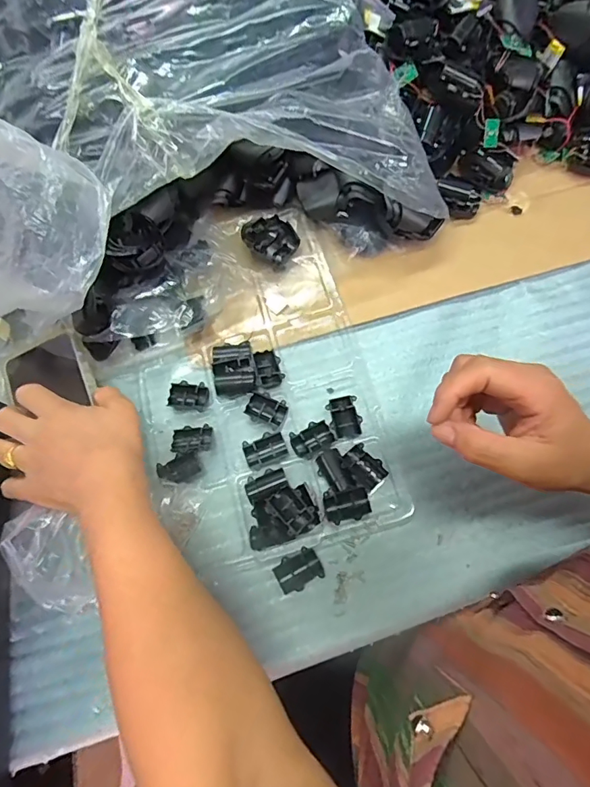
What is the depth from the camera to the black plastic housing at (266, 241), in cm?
49.8
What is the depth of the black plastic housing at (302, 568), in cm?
38.2
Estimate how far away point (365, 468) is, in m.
0.400
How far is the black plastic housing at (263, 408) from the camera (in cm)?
43.2
